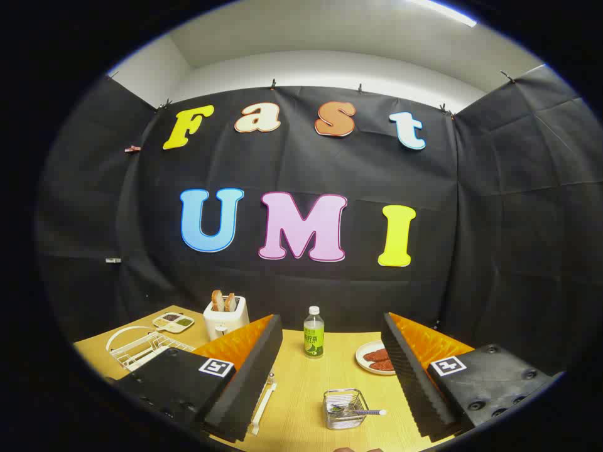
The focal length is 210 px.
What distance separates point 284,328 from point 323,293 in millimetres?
243

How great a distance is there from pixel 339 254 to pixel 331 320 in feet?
1.050

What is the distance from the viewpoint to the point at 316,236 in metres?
0.772

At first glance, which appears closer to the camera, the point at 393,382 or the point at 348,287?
the point at 393,382

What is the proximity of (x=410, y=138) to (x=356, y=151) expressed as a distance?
11.97 inches

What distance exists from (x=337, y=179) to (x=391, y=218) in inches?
11.21

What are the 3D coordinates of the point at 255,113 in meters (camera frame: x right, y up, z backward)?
(-0.236, 0.586, -0.798)

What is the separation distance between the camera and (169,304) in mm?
776

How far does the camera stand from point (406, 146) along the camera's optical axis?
2.596ft

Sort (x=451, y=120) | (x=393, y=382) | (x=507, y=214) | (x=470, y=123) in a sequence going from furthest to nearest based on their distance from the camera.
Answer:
1. (x=451, y=120)
2. (x=470, y=123)
3. (x=507, y=214)
4. (x=393, y=382)

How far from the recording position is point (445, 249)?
2.525 feet

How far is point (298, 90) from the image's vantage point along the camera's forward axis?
794mm

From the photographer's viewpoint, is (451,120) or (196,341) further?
(451,120)

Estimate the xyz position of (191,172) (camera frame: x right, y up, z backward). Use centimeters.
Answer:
(-49.2, 26.6, -78.8)

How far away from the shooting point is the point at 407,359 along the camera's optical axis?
66 mm

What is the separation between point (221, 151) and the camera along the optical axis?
79.1 cm

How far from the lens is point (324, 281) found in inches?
30.08
